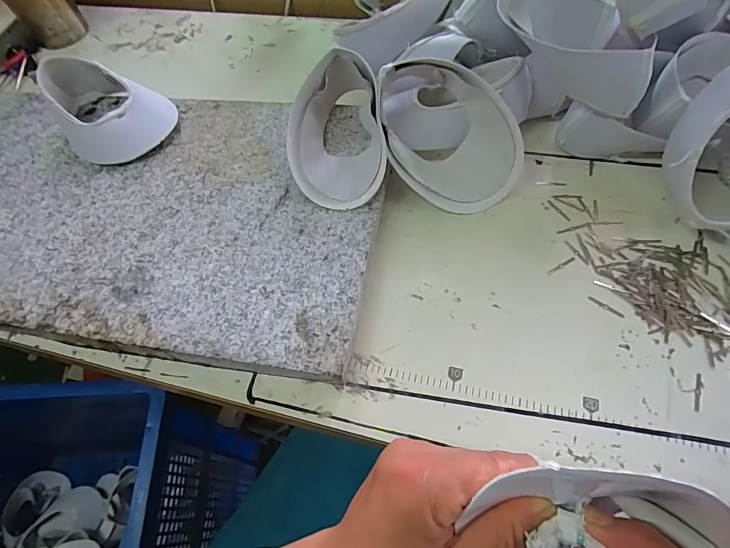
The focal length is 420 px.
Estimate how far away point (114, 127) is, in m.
0.448
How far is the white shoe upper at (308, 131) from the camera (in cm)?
41.4
